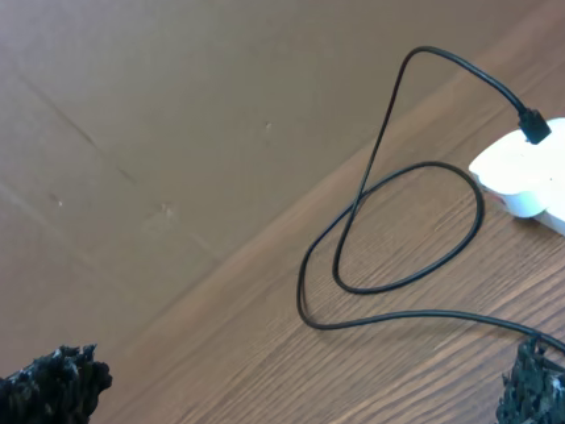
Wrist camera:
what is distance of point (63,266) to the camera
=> 652 mm.
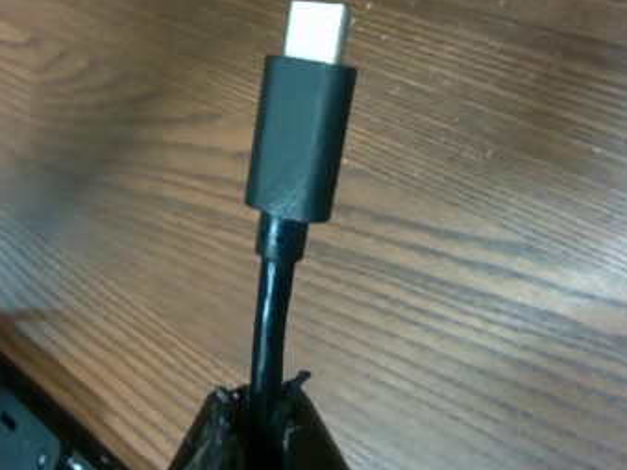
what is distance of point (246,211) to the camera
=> 323 mm.
